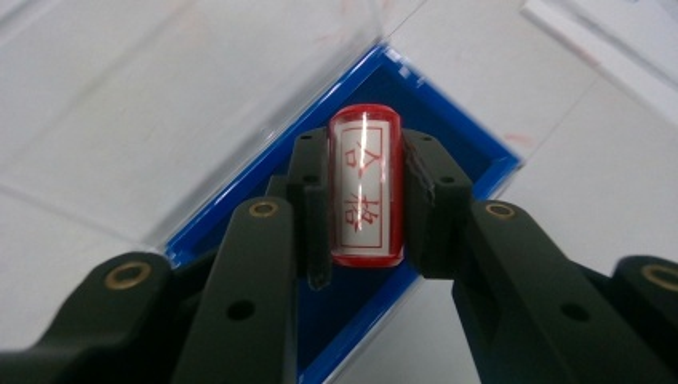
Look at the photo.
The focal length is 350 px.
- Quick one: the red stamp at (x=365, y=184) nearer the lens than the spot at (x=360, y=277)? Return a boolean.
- true
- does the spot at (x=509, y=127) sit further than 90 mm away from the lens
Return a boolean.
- true
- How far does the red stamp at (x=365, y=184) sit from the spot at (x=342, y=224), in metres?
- 0.013 m
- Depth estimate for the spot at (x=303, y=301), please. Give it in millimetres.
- 139 mm
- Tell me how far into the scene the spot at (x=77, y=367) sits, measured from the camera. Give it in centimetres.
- 4.2 cm
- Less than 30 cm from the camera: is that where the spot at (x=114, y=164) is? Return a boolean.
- true
